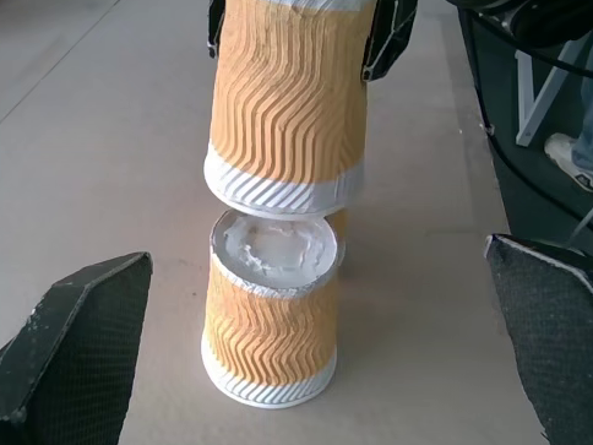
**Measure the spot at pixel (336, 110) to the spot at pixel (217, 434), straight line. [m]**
My estimate is 0.135 metres.

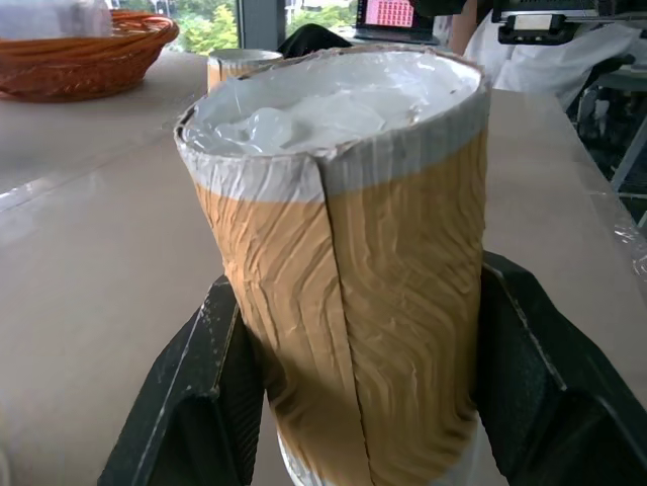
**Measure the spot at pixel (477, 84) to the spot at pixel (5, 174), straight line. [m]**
My estimate is 0.347 metres.

